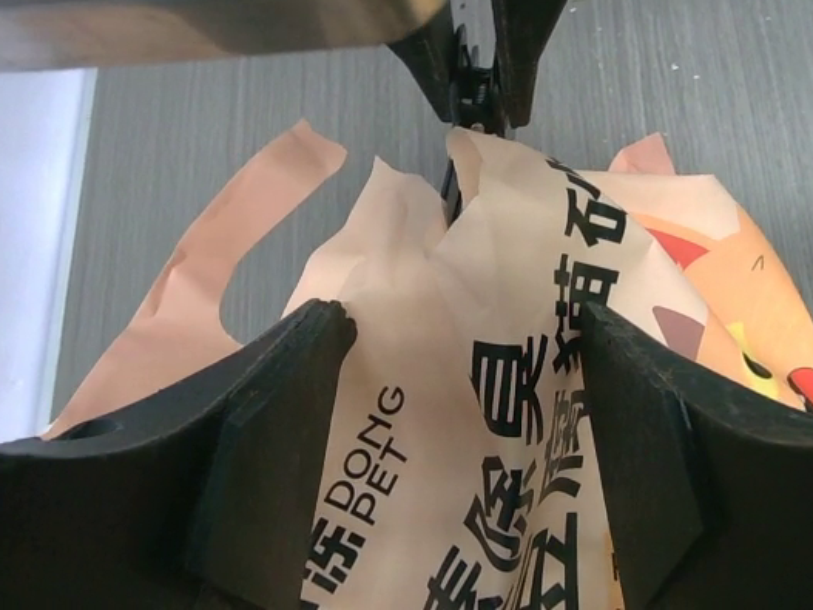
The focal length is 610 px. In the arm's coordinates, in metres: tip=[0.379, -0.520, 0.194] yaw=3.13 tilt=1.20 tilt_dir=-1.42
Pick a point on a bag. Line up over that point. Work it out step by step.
Bag: at (460, 501)
Going straight down, the gripper lands at: (459, 316)
Offset right in the image ≈ 0.000 m
Offset up in the image ≈ -0.042 m
Image right, in the arm's axes = (cos(yaw), sin(yaw)) = (cos(3.13), sin(3.13)) = (-1.000, 0.012)
Image up, in the arm's axes = (-sin(yaw), cos(yaw)) = (-0.012, -1.000)
Move = offset right · image right + offset up · image up = 0.000 · (-1.000, 0.012) + (-0.042) · (-0.012, -1.000) = (0.001, 0.042) m
Target = tip + move = (0.379, -0.520) + (0.001, 0.042) = (0.380, -0.478) m
Length of the move = √(0.001² + 0.042²) = 0.042 m
Lined up before the move (within 0.02 m)? 0.042 ≥ 0.02, so no
